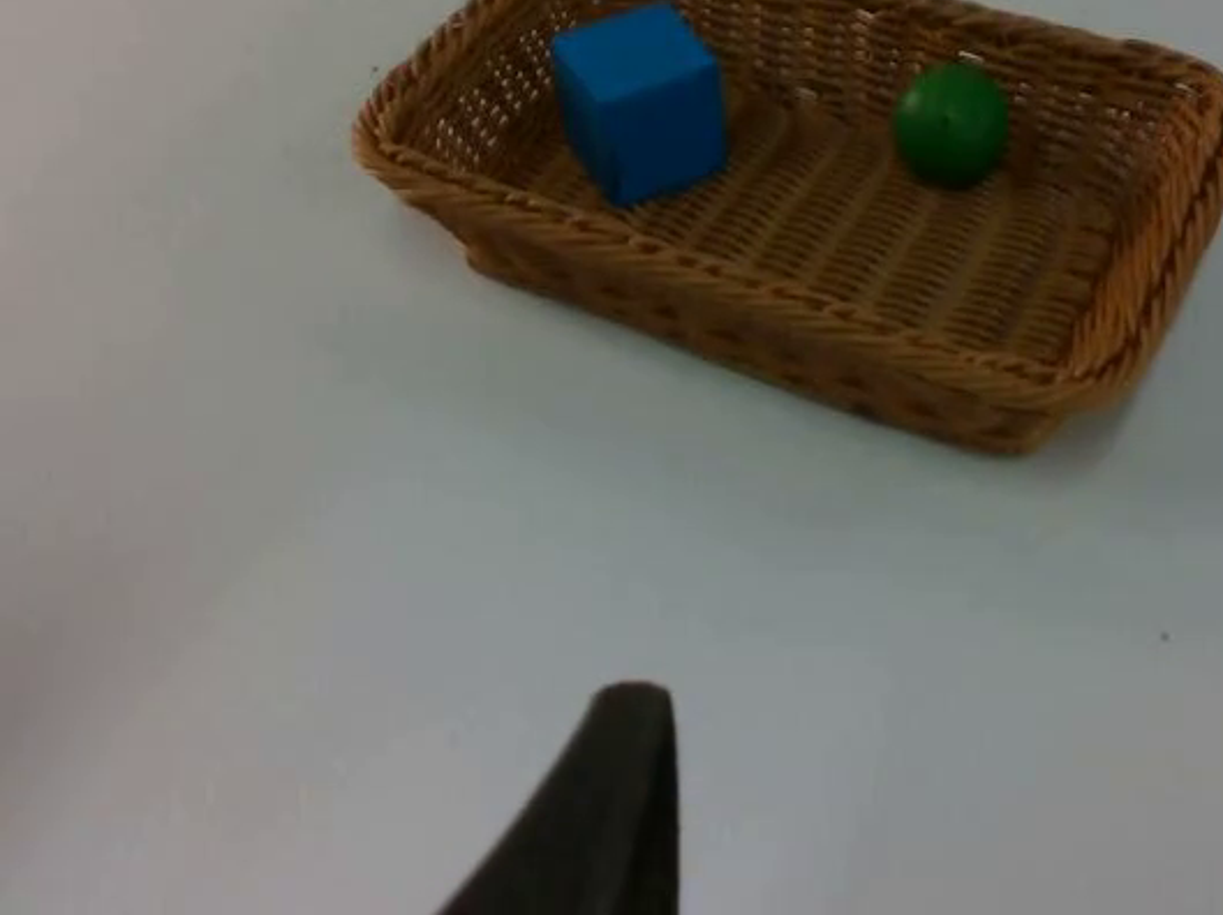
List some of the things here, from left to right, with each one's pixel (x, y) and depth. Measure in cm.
- blue cube: [641, 98], 51.6 cm
- green ball: [951, 123], 52.9 cm

